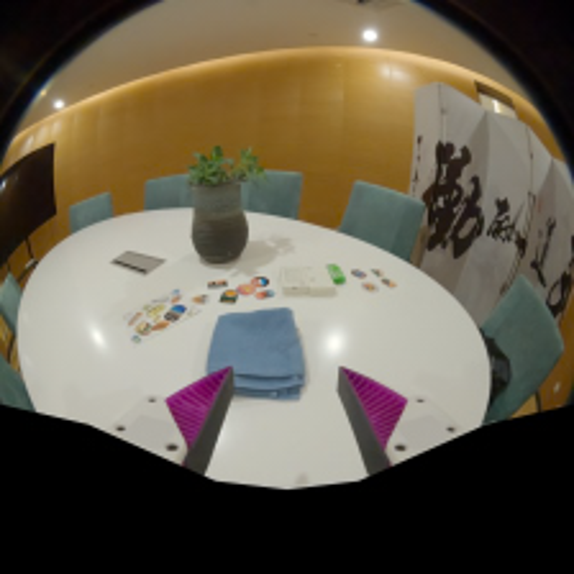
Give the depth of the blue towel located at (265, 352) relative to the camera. 42.0 cm
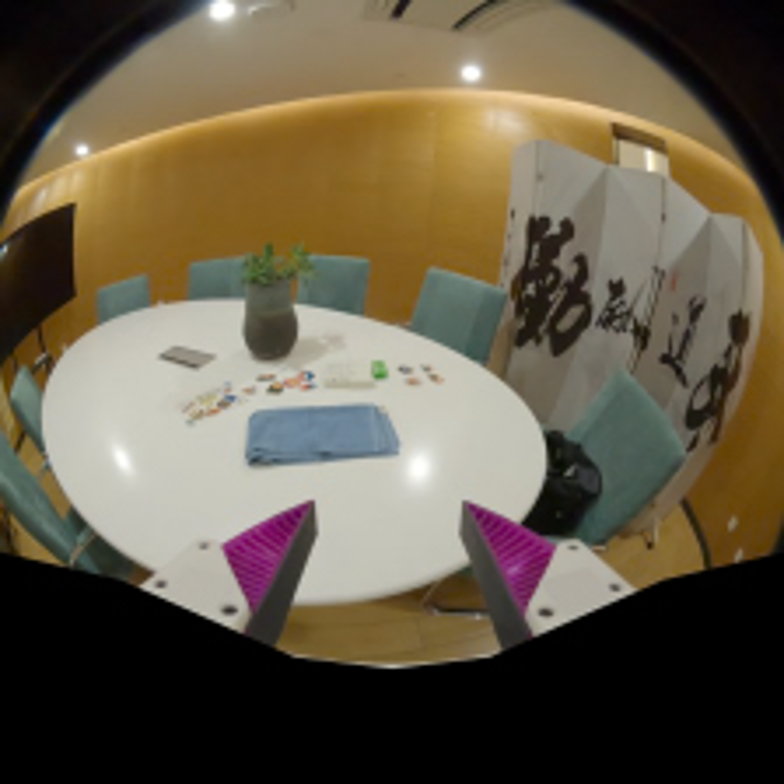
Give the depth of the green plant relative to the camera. 84.5 cm
